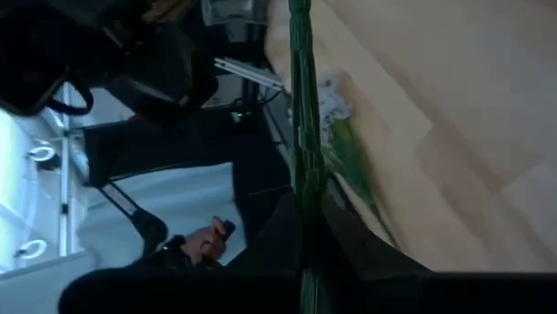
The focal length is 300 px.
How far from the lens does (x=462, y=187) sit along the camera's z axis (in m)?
0.27

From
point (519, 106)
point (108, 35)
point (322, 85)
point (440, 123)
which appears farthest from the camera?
point (322, 85)

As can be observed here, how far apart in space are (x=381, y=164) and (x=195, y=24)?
1.388ft

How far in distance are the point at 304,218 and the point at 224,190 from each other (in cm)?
235.8

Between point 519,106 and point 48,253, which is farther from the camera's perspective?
point 48,253

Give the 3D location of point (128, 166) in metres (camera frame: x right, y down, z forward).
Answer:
(-1.194, 0.072, 2.356)

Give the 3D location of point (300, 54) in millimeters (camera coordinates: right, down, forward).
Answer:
(7, -35, 100)

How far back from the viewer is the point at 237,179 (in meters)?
2.45

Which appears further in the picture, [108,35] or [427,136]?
[427,136]

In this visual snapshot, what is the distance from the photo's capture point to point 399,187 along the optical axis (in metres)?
0.34

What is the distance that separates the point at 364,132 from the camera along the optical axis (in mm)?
382

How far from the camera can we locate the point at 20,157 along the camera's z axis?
349.9cm

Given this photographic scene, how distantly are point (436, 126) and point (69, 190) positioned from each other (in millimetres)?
3999

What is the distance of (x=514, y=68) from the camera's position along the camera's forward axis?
20.8cm

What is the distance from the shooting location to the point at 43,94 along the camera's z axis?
18.2cm

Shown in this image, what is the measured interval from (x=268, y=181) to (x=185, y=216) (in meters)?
0.70

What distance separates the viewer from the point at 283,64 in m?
0.56

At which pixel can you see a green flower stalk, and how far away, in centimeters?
[302,127], 9.8 centimeters
